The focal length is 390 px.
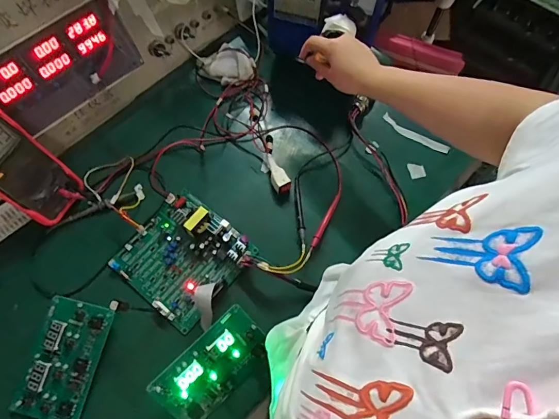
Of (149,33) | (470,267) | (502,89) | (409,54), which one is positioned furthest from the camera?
(409,54)

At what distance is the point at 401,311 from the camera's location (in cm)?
25.3

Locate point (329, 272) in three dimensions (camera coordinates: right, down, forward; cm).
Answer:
(7.4, 9.2, 57.3)

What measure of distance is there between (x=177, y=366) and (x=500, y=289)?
454 millimetres

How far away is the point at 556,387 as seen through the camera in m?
0.179

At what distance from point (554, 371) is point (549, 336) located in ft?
0.053

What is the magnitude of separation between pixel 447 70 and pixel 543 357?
3.453 feet

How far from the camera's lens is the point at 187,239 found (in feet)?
2.147

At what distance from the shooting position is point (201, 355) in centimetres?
55.5

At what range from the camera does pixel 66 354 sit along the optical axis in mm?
578

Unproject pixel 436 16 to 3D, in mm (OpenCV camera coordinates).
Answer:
(552, -678, 1376)

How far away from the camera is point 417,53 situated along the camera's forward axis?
1.076 m

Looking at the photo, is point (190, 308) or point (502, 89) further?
point (190, 308)

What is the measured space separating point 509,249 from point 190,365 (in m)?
0.454

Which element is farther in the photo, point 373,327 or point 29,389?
point 29,389

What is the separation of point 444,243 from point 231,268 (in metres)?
0.439

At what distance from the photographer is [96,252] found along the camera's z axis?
653 millimetres

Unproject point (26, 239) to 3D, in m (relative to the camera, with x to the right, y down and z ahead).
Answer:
(-0.427, 0.051, 0.659)

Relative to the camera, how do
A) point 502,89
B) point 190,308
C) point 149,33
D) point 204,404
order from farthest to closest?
point 149,33 > point 190,308 > point 204,404 > point 502,89

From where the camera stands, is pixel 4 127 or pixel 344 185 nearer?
pixel 4 127

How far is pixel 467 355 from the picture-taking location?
0.216m

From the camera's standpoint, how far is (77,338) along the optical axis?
23.03 inches

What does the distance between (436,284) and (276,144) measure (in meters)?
0.519
